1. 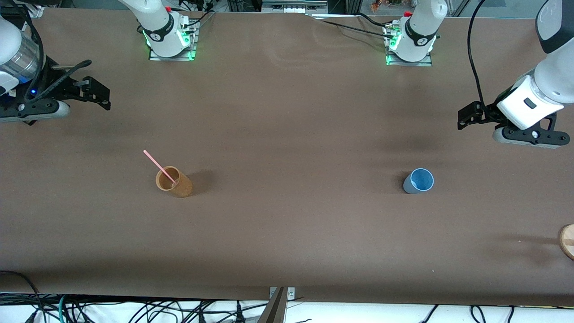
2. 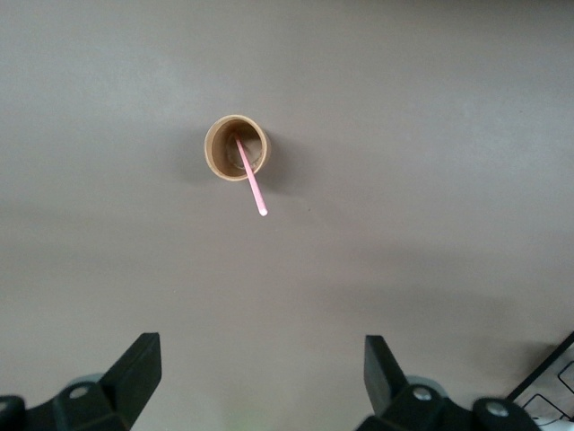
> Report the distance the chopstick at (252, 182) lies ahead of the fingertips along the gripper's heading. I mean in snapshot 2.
Looks like 263 millimetres.
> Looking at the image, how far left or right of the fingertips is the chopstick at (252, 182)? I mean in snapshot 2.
I'd say 31 millimetres to the left.
